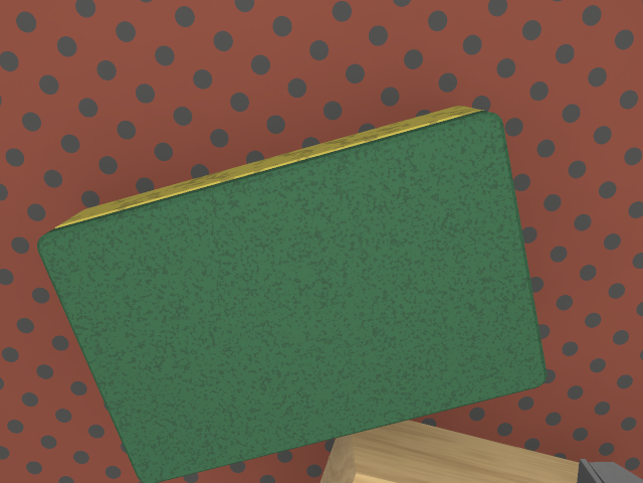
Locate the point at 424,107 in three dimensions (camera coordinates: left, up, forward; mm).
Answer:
(-26, 33, 142)

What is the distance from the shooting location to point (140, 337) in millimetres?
129

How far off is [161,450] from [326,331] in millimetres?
50

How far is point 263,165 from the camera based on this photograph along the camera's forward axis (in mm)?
132

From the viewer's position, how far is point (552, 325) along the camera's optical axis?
160mm

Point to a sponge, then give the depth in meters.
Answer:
(304, 294), 0.127 meters

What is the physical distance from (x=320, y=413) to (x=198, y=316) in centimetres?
3.7

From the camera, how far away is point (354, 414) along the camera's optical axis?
0.14m

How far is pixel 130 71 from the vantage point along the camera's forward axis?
13.7 cm

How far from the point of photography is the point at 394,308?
0.422ft

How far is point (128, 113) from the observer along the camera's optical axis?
0.460 ft

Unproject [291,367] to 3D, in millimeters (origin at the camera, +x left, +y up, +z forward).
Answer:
(7, -29, 132)

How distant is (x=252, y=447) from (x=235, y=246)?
5.1 cm

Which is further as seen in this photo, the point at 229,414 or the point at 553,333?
the point at 553,333

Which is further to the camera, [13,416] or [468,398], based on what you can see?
[13,416]

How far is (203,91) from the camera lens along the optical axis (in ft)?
0.46

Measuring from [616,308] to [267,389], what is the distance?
0.327ft
